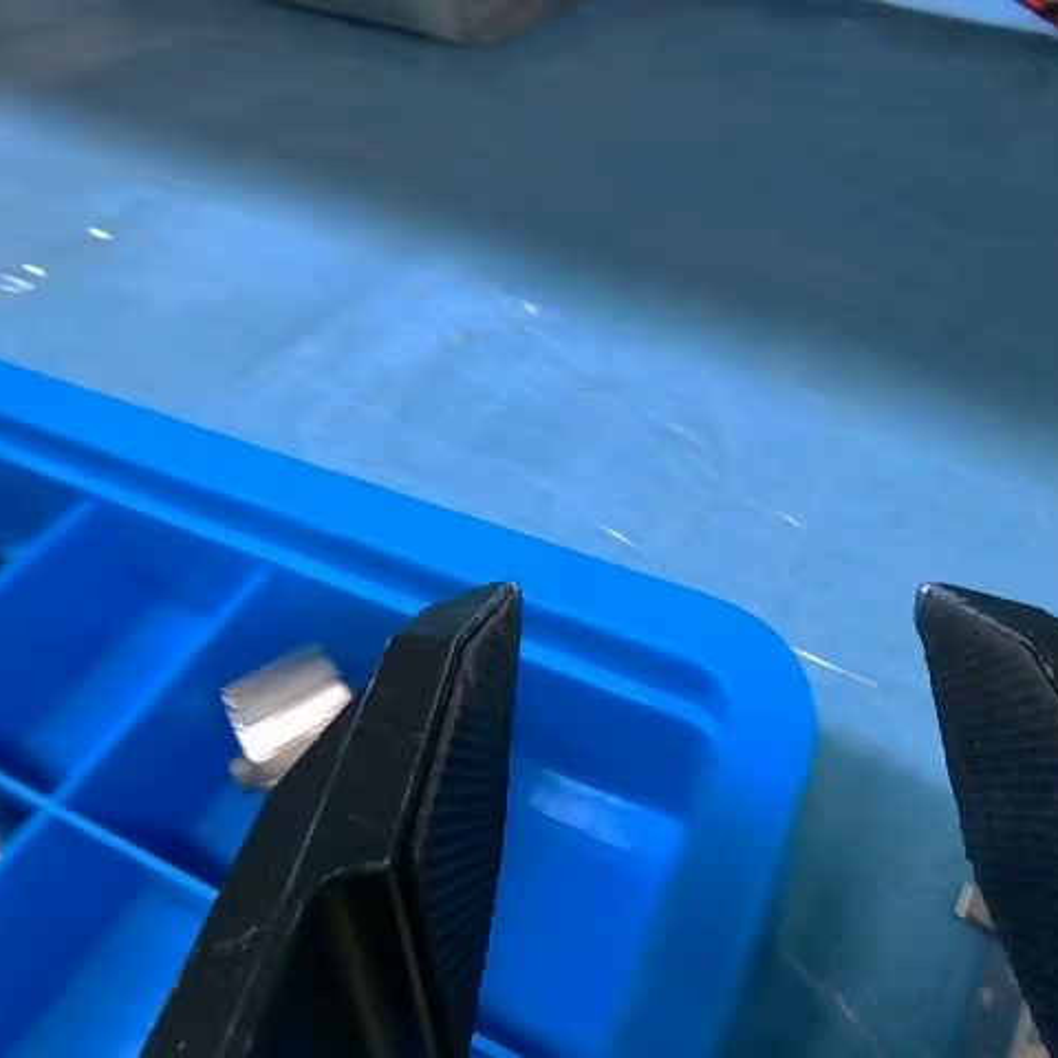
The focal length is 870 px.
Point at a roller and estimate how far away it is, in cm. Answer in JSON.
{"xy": [283, 706], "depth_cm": 15.6}
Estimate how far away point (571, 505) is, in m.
0.225
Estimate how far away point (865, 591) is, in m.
0.203
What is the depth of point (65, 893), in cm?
14.0
